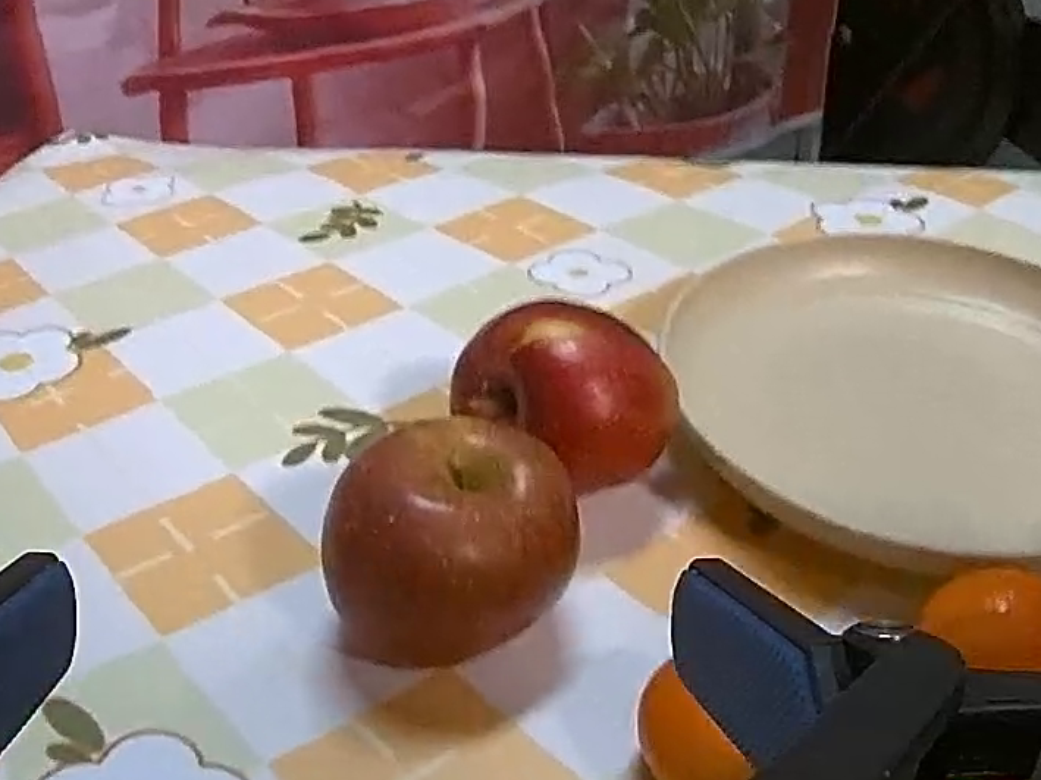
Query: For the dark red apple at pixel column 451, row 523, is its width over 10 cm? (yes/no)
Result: no
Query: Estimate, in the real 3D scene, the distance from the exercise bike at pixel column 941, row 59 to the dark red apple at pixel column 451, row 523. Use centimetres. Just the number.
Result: 136.5
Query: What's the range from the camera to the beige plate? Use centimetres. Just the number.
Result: 35.6
